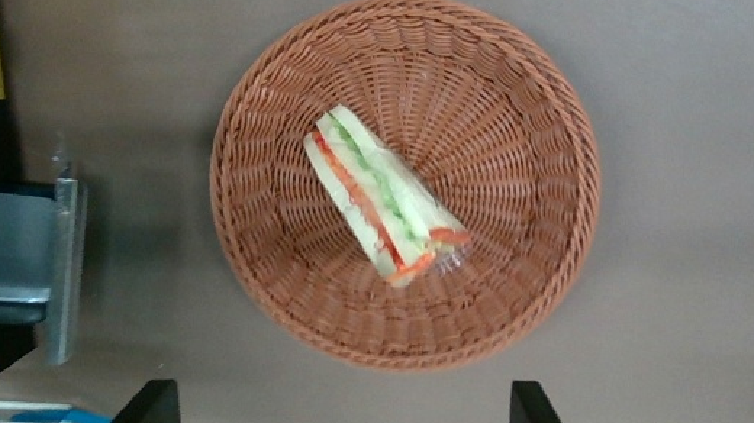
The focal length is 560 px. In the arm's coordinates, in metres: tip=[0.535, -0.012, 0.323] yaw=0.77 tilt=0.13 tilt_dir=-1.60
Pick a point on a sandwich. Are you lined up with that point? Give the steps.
Sandwich: pixel (384, 200)
Going straight down, the gripper lands at: (400, 205)
Error right in the image ≈ -0.011 m
Error up in the image ≈ 0.001 m
Image right, in the arm's axes = (cos(yaw), sin(yaw)) = (cos(0.77), sin(0.77)) = (0.718, 0.696)
Image up, in the arm's axes = (-sin(yaw), cos(yaw)) = (-0.696, 0.718)
Move = error right × image right + error up × image up = -0.011 × (0.718, 0.696) + 0.001 × (-0.696, 0.718) = (-0.009, -0.007) m
Goal = tip + move = (0.535, -0.012) + (-0.009, -0.007) = (0.526, -0.019) m
Length of the move = √((-0.009)² + (-0.007)²) = 0.011 m
Lined up (within 0.02 m)? 0.011 < 0.02, so yes
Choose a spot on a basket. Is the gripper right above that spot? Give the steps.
Basket: pixel (532, 131)
Going straight down, the gripper lands at: (400, 205)
Error right in the image ≈ 0.097 m
Error up in the image ≈ 0.038 m
Image right, in the arm's axes = (cos(yaw), sin(yaw)) = (cos(0.77), sin(0.77)) = (0.718, 0.696)
Image up, in the arm's axes = (-sin(yaw), cos(yaw)) = (-0.696, 0.718)
Move = error right × image right + error up × image up = 0.097 × (0.718, 0.696) + 0.038 × (-0.696, 0.718) = (0.043, 0.095) m
Goal = tip + move = (0.535, -0.012) + (0.043, 0.095) = (0.578, 0.083) m
Length of the move = √(0.043² + 0.095²) = 0.104 m
Lined up (within 0.02 m)? 0.104 ≥ 0.02, so no
